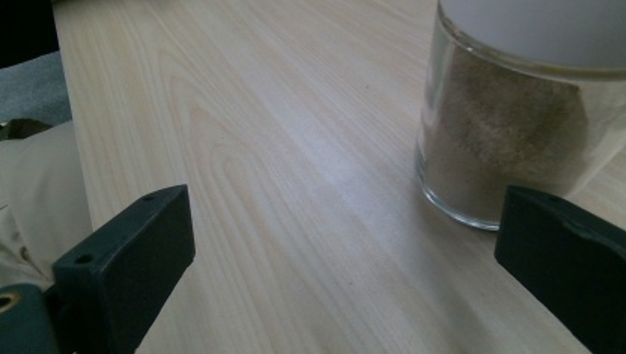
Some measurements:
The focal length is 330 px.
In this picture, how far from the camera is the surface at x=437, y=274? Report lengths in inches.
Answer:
The camera sees the surface at x=437, y=274 at a depth of 5.3 in.
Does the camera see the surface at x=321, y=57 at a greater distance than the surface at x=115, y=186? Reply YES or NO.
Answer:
YES
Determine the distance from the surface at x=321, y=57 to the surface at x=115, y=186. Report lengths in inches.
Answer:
Taking depth into account, the surface at x=321, y=57 and the surface at x=115, y=186 are 6.1 in apart.
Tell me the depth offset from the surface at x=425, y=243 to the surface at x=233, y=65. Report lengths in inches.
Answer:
The depth of the surface at x=233, y=65 minus the depth of the surface at x=425, y=243 comes out to 3.7 in.
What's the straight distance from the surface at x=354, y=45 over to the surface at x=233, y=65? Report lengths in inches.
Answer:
The distance separating the surface at x=354, y=45 and the surface at x=233, y=65 is roughly 3.5 in.
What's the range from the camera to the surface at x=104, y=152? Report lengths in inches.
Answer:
The picture puts the surface at x=104, y=152 at a depth of 8.0 in.
